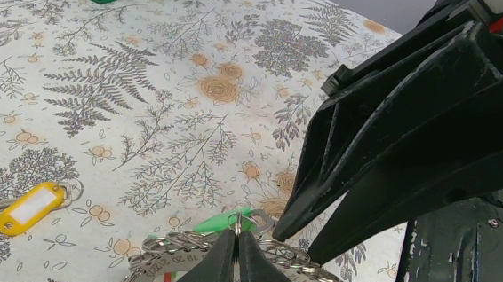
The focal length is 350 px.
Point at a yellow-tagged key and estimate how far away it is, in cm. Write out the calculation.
Location: (27, 211)
Edge pixels: (21, 197), (39, 220)
Size in pixels = sqrt((39 - 21)^2 + (220 - 197)^2) = 29 px
Actual size ≈ 2.1 cm
Depth = focal length * actual size / size in pixels = 350 * 2.1 / 29 = 25.3 cm
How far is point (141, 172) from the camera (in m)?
0.288
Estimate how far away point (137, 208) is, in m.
0.266
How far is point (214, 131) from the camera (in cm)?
33.8
